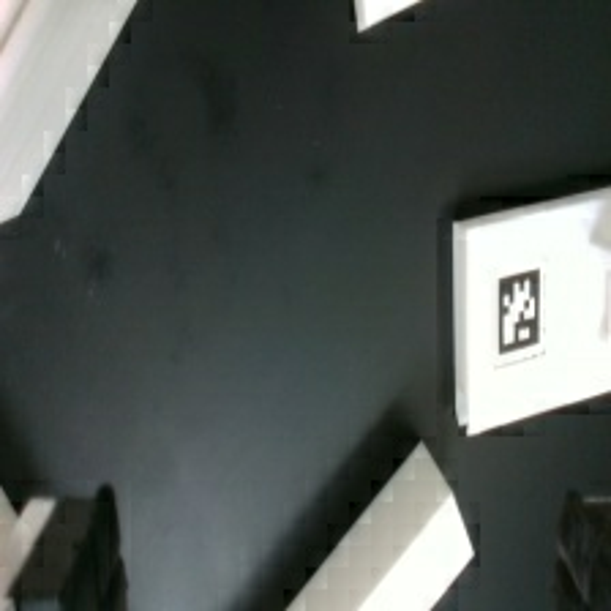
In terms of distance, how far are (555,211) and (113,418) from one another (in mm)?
197

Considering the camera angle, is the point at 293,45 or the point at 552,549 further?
the point at 552,549

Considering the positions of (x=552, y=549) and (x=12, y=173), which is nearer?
(x=12, y=173)

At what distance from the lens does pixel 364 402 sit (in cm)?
20.0

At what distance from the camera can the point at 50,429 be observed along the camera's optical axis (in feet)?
0.581

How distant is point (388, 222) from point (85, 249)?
125mm

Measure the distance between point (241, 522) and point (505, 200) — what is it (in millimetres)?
147

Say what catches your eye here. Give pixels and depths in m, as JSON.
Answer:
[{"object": "tagged panel", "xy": [533, 306], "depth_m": 0.194}, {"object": "white strip", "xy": [410, 546], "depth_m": 0.178}]

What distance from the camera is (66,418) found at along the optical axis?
0.584ft

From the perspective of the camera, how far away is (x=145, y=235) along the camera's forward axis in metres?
0.174

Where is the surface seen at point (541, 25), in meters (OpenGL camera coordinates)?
(0.103, 0.069, -0.192)

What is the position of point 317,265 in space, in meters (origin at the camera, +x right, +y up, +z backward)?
(0.003, 0.009, -0.188)

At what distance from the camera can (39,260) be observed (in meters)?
0.168

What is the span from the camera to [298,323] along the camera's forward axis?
0.622 ft

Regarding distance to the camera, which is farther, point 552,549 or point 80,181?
point 552,549

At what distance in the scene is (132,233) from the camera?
0.568ft

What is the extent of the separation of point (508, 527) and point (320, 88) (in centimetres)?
15.7

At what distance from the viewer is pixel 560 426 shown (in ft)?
0.720
